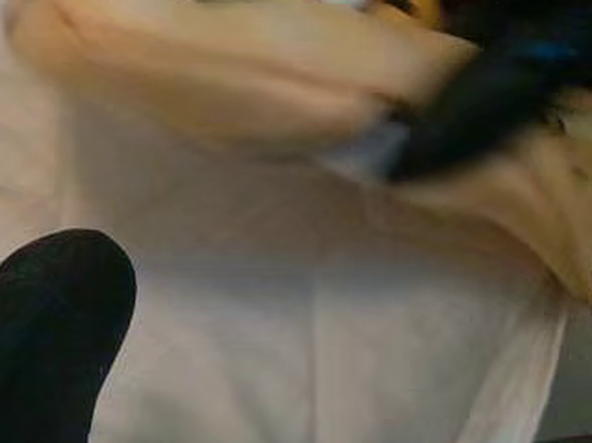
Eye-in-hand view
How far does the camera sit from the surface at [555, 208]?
~27.4 centimetres

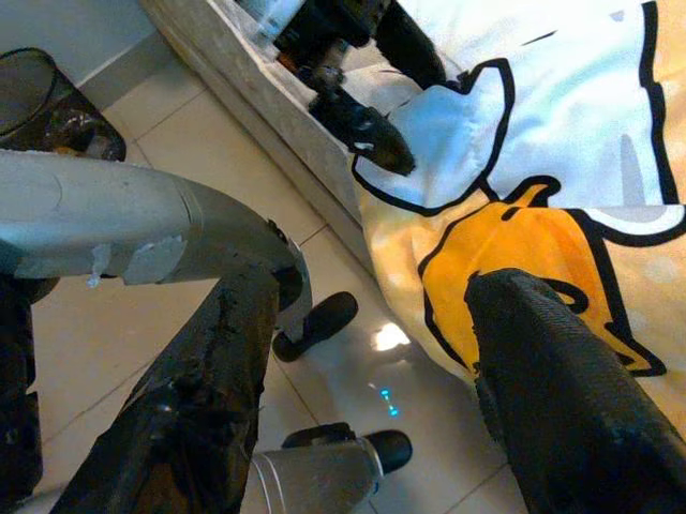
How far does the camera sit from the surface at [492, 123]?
~25.1 centimetres

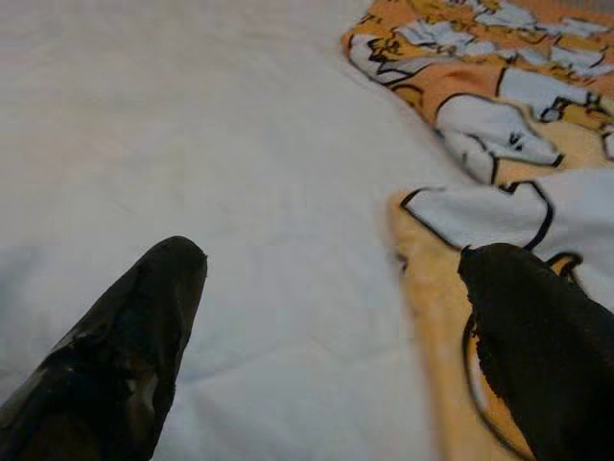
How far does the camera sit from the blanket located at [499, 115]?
~43.3 centimetres

